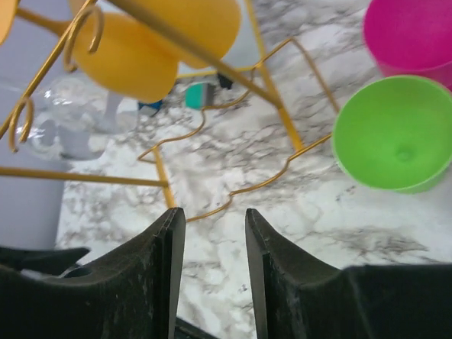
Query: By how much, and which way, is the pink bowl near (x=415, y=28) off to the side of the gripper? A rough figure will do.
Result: 18 centimetres right
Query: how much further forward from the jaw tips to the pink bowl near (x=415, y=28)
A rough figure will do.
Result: 19 centimetres
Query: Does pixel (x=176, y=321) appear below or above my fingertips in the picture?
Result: below
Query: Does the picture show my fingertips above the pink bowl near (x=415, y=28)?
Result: no
